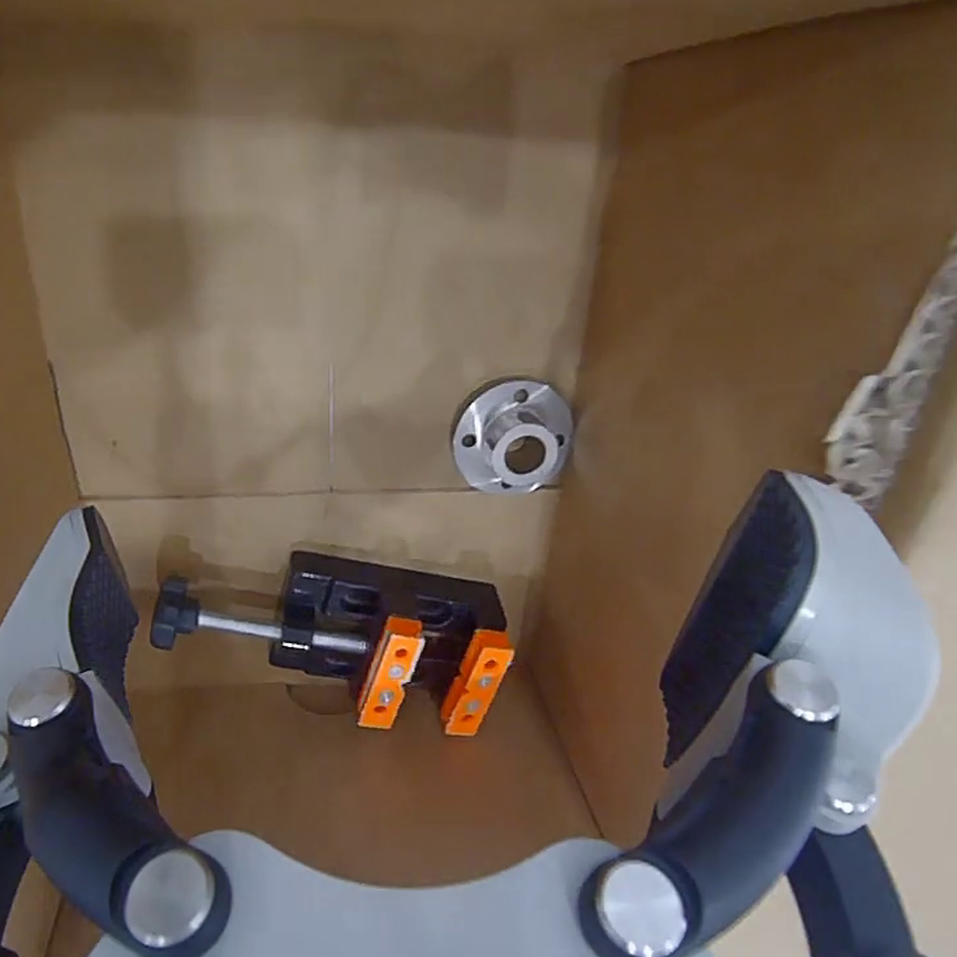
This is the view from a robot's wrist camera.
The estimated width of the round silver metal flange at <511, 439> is 5.0 centimetres.
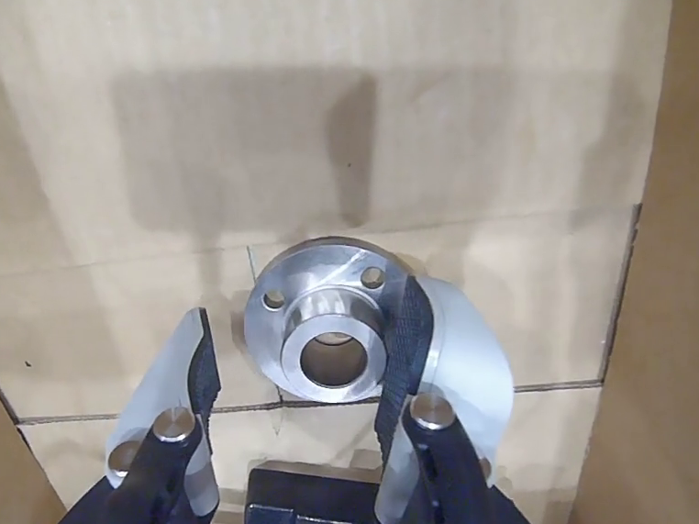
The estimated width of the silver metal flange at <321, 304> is 3.9 centimetres.
